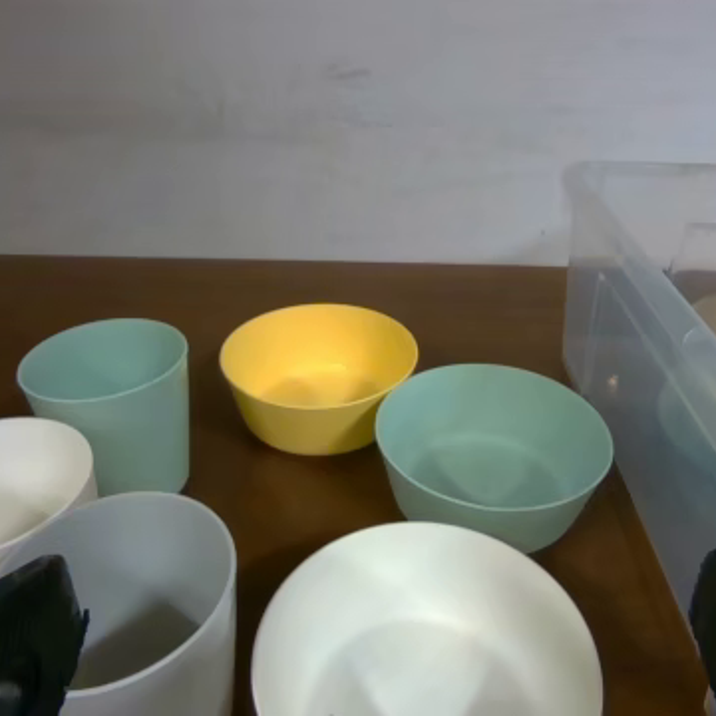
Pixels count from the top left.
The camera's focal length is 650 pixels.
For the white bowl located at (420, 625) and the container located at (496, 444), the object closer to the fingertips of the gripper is the white bowl.
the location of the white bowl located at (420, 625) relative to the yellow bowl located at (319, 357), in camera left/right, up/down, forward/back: 0.063 m right, 0.115 m down and 0.172 m back
